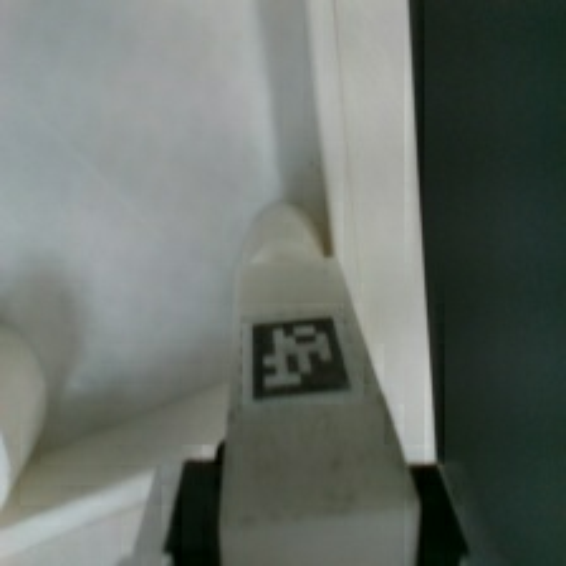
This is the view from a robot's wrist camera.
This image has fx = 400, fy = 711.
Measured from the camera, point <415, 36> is 0.143m away.
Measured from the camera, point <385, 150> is 0.122m away.
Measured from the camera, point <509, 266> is 0.163m away.
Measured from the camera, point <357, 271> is 0.130m away.
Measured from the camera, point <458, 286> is 0.163m away.
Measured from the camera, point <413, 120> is 0.121m away.
